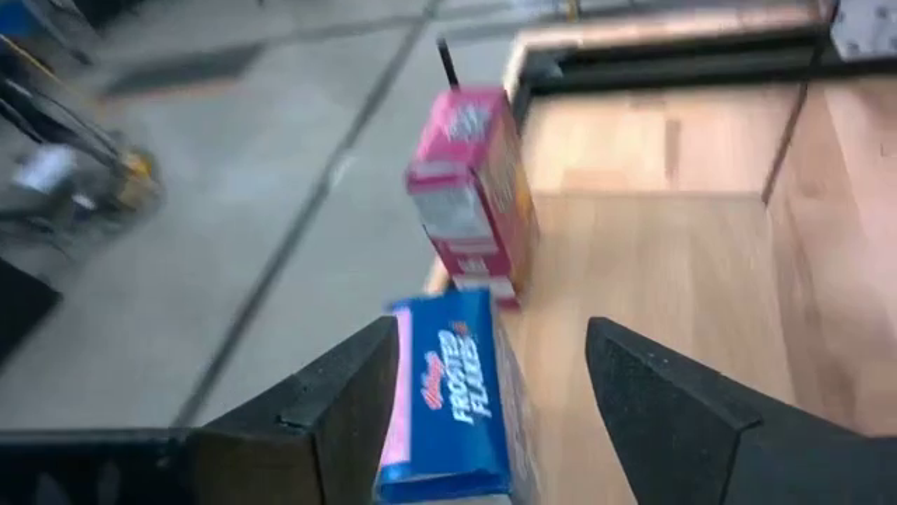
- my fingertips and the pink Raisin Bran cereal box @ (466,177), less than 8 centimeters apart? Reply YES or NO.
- NO
